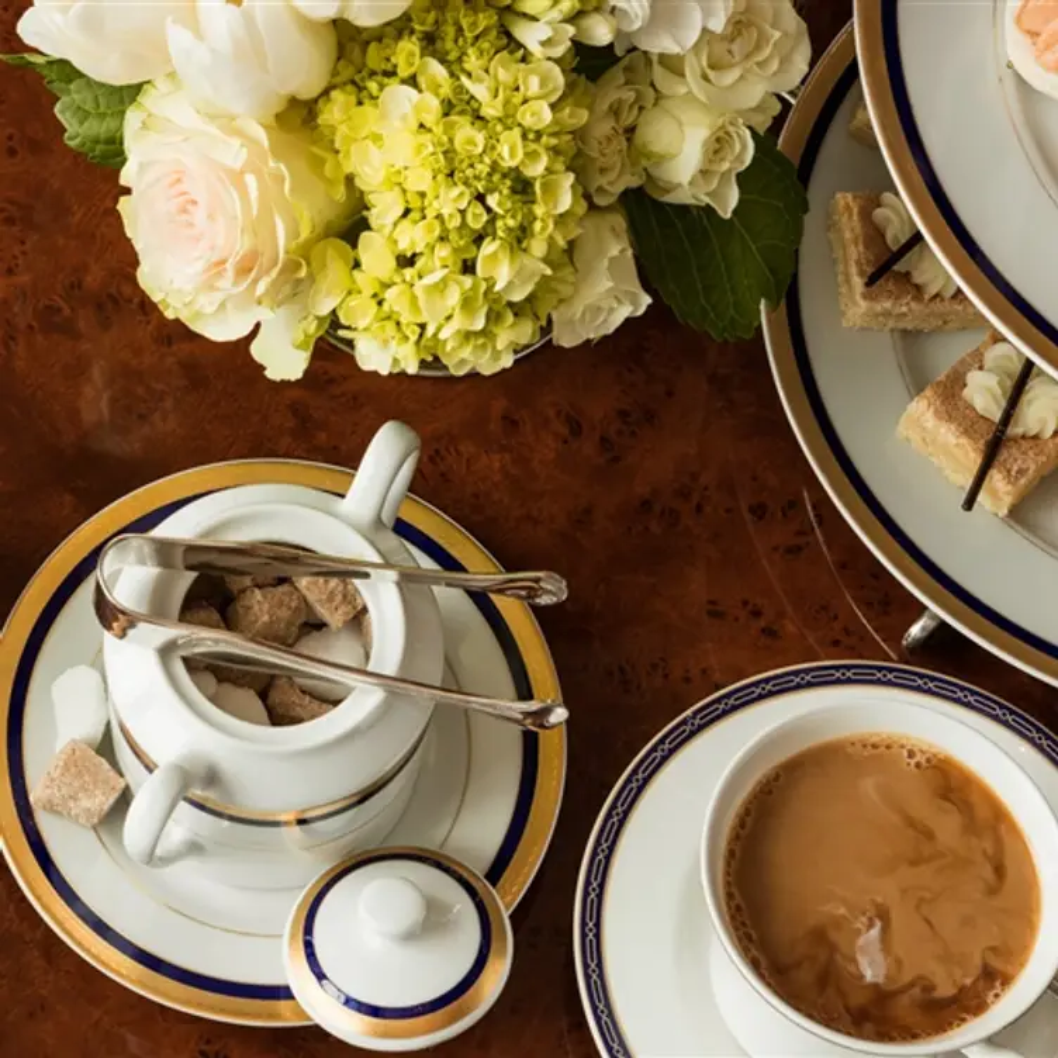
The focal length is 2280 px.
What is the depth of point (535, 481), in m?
0.70
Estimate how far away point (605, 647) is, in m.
0.69
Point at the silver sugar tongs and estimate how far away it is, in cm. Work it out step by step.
Position in the image: (287, 657)
Edge pixels: (97, 581), (566, 708)
Size in the image = sqrt((566 - 97)^2 + (708 - 581)^2) = 486 px
Physical size ≈ 12.4 cm
Distance from the camera = focal length * physical size / size in the image = 2280 * 12.4 / 486 = 58.2 cm
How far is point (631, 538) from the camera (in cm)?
70.2
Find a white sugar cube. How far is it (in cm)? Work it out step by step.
Position in the image: (79, 706)
Edge pixels: (80, 666), (80, 742)
Size in the image = 742 - 666 = 76 px
Physical size ≈ 2.2 cm
Distance from the camera = focal length * physical size / size in the image = 2280 * 2.2 / 76 = 66.0 cm
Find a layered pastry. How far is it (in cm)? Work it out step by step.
Position in the image: (903, 283)
Edge pixels: (833, 201), (943, 329)
Size in the image = sqrt((943 - 833)^2 + (329 - 201)^2) = 169 px
Physical size ≈ 5.1 cm
Distance from the camera = focal length * physical size / size in the image = 2280 * 5.1 / 169 = 68.8 cm
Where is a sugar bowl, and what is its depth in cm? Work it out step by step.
Position in the image: (276, 768)
Edge pixels: (208, 874), (390, 422)
Size in the image = sqrt((390 - 208)^2 + (874 - 422)^2) = 487 px
Physical size ≈ 12.6 cm
Distance from the camera = focal length * physical size / size in the image = 2280 * 12.6 / 487 = 59.0 cm
